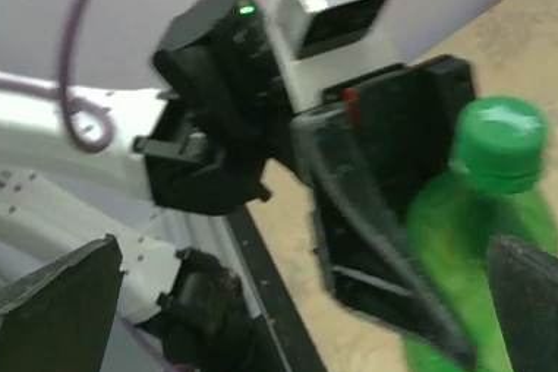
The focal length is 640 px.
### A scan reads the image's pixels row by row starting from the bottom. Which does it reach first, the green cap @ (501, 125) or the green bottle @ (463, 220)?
the green bottle

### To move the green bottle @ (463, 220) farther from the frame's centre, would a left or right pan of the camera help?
left

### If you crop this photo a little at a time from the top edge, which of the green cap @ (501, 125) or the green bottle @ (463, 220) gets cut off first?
the green cap

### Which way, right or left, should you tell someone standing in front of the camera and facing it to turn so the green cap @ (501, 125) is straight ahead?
left

